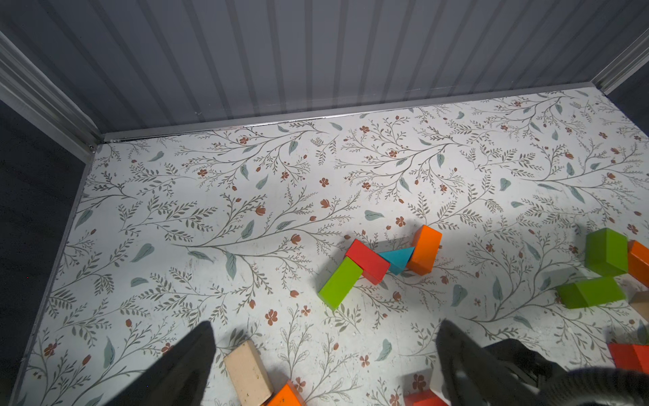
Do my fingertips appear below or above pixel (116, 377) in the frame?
The fingertips appear above pixel (116, 377) in the frame.

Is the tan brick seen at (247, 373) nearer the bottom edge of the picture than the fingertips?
Yes.

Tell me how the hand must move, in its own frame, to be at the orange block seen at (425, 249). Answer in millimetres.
The TCP reaches the orange block seen at (425, 249) after a tool-frame translation of 143 mm to the right, 114 mm down and 198 mm forward.

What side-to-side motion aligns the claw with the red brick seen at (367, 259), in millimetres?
For the red brick seen at (367, 259): 60 mm to the right.

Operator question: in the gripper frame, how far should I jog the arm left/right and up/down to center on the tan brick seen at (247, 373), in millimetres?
Aligning the claw with the tan brick seen at (247, 373) in the gripper's own frame takes 85 mm to the left and 182 mm down.

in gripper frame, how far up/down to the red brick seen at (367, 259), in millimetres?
In gripper coordinates, the vertical correction needed to align with the red brick seen at (367, 259) is 120 mm down.

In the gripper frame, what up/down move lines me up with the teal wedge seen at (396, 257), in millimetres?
The up/down move of the end effector in its own frame that lines it up with the teal wedge seen at (396, 257) is 119 mm down.

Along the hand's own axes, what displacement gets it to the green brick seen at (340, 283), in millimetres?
Using the gripper's own axes, the move from the fingertips to the green brick seen at (340, 283) is 21 mm to the right, 134 mm down and 158 mm forward.

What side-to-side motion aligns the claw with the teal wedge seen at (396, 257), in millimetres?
For the teal wedge seen at (396, 257): 100 mm to the right.

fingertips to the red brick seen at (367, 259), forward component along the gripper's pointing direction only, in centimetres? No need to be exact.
Around 18 cm forward.

